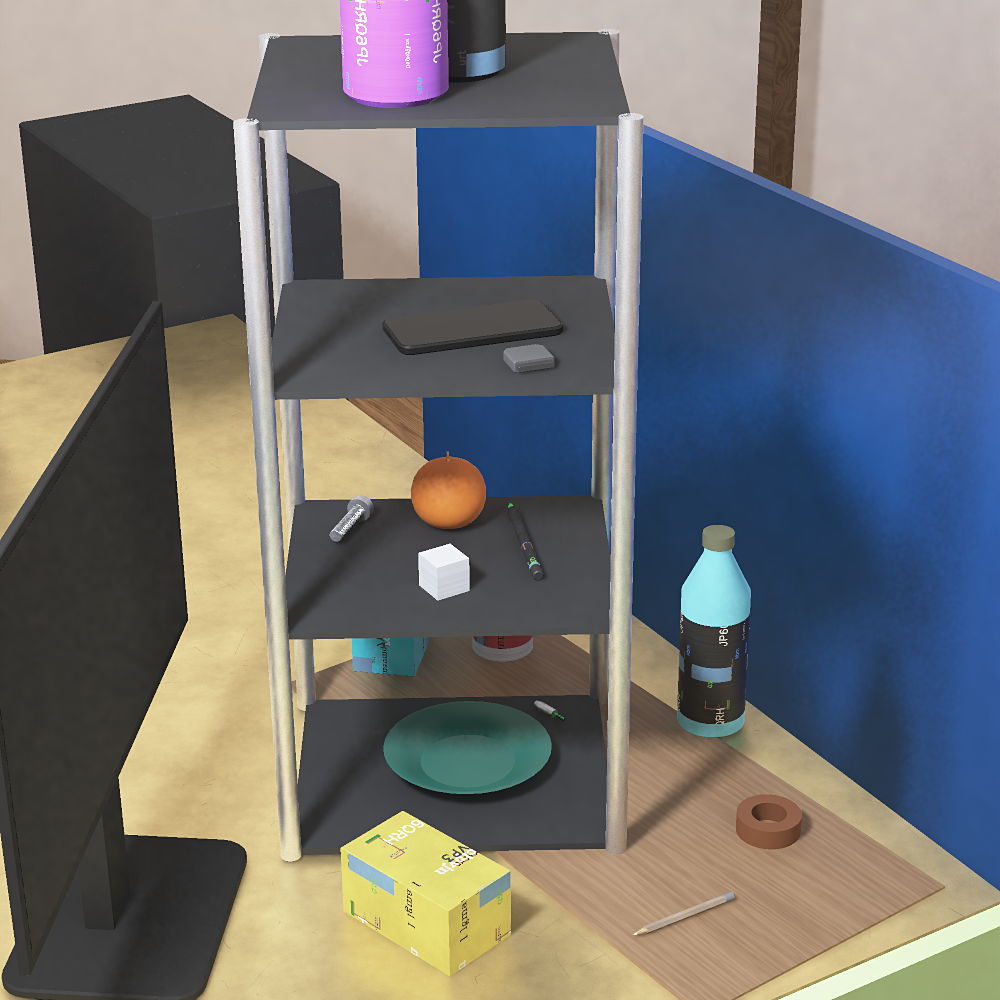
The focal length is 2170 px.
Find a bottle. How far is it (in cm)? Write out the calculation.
Position in the image: (714, 640)
Edge pixels: (680, 629), (748, 632)
Size in pixels = sqrt((748 - 680)**2 + (632 - 629)**2) = 68 px
Physical size ~ 6.5 cm
Depth = focal length * physical size / size in pixels = 2170 * 6.5 / 68 = 207.4 cm
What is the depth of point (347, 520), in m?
1.982
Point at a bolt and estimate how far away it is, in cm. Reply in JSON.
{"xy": [353, 515], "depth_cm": 199.1}
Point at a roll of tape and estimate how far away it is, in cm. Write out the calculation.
Position in the image: (768, 831)
Edge pixels: (736, 821), (800, 821)
Size in pixels = 800 - 736 = 64 px
Physical size ~ 5.7 cm
Depth = focal length * physical size / size in pixels = 2170 * 5.7 / 64 = 193.3 cm
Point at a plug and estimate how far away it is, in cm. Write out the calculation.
Position in the image: (528, 358)
Edge pixels: (504, 361), (551, 354)
Size in pixels = sqrt((551 - 504)**2 + (361 - 354)**2) = 48 px
Physical size ~ 3.9 cm
Depth = focal length * physical size / size in pixels = 2170 * 3.9 / 48 = 176.3 cm
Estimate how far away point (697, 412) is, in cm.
269.0
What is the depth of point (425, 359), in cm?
179.0
